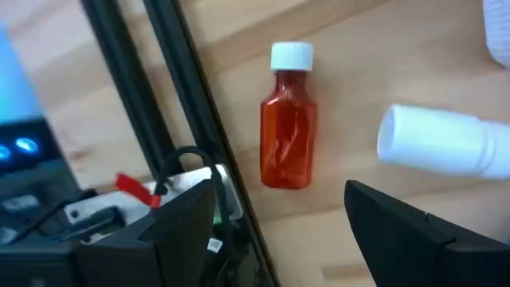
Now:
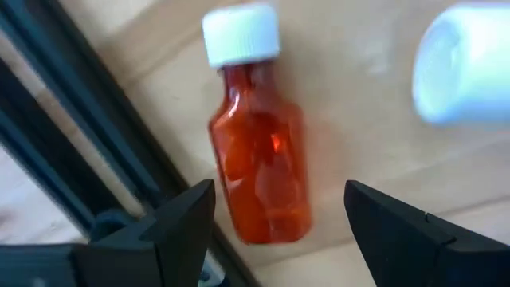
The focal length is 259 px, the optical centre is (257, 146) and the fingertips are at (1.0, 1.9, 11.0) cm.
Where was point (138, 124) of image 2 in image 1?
[210, 100]
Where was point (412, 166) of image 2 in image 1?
[373, 163]
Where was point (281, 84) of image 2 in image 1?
[309, 90]
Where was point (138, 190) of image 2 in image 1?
[201, 144]
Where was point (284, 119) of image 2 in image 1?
[308, 110]
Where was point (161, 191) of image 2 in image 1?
[218, 145]
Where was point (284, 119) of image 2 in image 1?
[308, 111]
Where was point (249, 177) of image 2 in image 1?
[278, 142]
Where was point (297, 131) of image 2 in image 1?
[314, 121]
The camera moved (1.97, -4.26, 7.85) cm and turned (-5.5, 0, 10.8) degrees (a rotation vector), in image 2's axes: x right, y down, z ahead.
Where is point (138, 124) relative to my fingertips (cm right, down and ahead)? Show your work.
In image 1: (210, 100)
Lens distortion: small
With the camera's turn undone = (210, 100) rotated by (5.5, 0, -10.8) degrees = (199, 84)
Parallax in x = 199 - 138 = 61 px
Pixels from centre = 199 - 257 = -58 px
Depth = (focal length * move right - pixels from centre * move ahead) / parallax = (259 * 1.97 - (-58) * 7.85) / 61 = (510.23 - (-455.3)) / 61 = 965.53 / 61 = 15.8 cm
Right of the camera = (x - centre x) * depth / focal length = (138 - 257) * 15.8 / 259 = -7.3 cm
Down from the camera = (y - centre y) * depth / focal length = (124 - 146) * 15.8 / 259 = -1.3 cm
From the fingertips = (right, down, depth) - fingertips = (-7.3, -1.3, 15.8) - (1.0, 1.9, 11.0) = (-8.3, -3.2, 4.8) cm
Would closing now pinch that exact spot? no
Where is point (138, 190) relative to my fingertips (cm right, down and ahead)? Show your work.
In image 1: (201, 144)
Lens distortion: small
With the camera's turn undone = (201, 144) rotated by (5.5, 0, -10.8) degrees = (199, 130)
Parallax in x = 199 - 138 = 61 px
Pixels from centre = 199 - 257 = -58 px
Depth = (focal length * move right - pixels from centre * move ahead) / parallax = (259 * 1.97 - (-58) * 7.85) / 61 = (510.23 - (-455.3)) / 61 = 965.53 / 61 = 15.8 cm
Right of the camera = (x - centre x) * depth / focal length = (138 - 257) * 15.8 / 259 = -7.3 cm
Down from the camera = (y - centre y) * depth / focal length = (190 - 146) * 15.8 / 259 = 2.7 cm
From the fingertips = (right, down, depth) - fingertips = (-7.3, 2.7, 15.8) - (1.0, 1.9, 11.0) = (-8.3, 0.8, 4.8) cm
Would closing now pinch that exact spot? no
